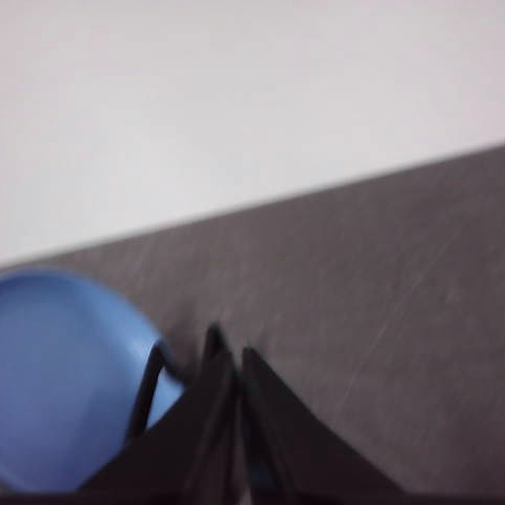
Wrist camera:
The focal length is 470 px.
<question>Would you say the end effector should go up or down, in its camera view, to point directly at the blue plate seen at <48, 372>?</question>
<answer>down</answer>
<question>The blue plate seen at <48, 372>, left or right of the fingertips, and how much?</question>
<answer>left: 143 millimetres</answer>
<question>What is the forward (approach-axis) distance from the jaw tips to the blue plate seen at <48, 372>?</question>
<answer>202 millimetres</answer>
